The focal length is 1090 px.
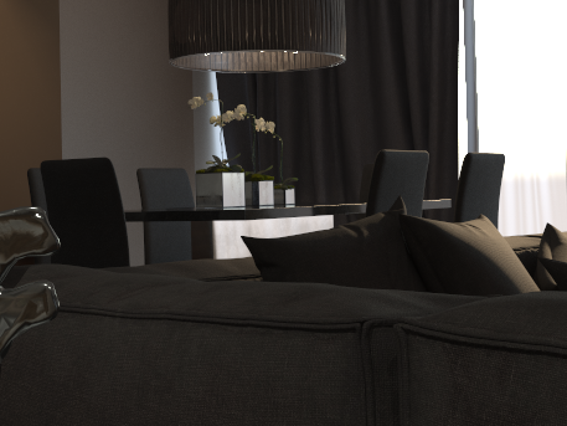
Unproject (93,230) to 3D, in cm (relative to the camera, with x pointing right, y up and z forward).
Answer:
(-69, -6, 410)

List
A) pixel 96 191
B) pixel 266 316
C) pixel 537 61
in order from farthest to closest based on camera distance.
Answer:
pixel 537 61 → pixel 96 191 → pixel 266 316

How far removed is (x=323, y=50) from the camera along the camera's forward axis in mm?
4690

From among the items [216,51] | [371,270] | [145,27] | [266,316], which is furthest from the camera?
[145,27]

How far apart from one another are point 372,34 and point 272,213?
141 inches

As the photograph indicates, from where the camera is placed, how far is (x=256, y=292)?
1.44m

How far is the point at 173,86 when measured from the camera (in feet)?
25.4

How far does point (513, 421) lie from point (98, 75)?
20.7 ft

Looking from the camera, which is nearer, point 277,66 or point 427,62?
point 277,66

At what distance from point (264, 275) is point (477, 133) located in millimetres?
5361

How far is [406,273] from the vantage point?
7.34 feet

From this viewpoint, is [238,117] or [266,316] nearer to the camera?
[266,316]

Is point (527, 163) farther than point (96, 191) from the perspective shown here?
Yes

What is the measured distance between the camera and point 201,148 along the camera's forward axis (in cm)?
803

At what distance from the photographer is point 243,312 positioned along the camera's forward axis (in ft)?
4.54

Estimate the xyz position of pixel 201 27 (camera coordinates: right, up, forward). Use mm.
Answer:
(-345, 786, 4640)

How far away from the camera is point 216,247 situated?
461 cm

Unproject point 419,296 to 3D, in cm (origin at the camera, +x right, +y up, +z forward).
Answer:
(17, -10, 137)

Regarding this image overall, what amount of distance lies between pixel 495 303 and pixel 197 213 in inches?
121

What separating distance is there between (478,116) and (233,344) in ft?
20.1

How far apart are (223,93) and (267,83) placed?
415 mm

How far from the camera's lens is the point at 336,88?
7668mm

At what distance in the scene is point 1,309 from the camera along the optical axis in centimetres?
95
